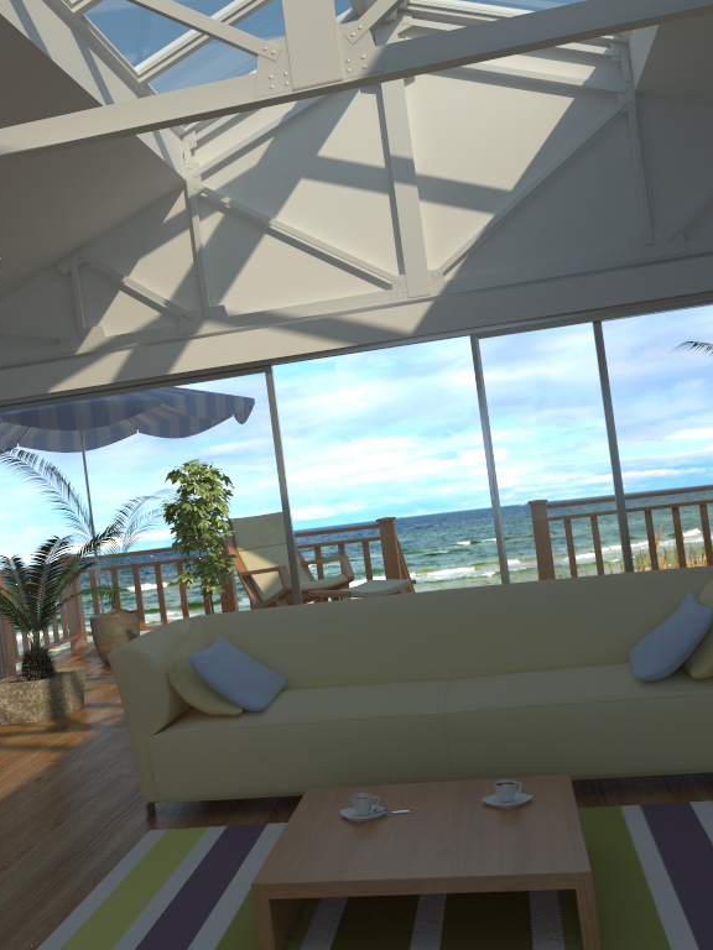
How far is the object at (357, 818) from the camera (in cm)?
311.8
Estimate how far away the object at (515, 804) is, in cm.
307.5
